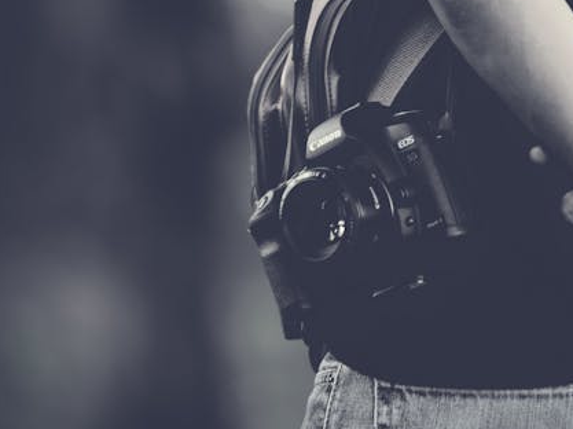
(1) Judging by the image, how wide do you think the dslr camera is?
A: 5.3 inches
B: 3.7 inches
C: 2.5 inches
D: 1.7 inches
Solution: A
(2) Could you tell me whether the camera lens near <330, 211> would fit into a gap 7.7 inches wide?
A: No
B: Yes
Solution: B
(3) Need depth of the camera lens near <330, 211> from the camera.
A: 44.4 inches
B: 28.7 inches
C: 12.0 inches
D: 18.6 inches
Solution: A
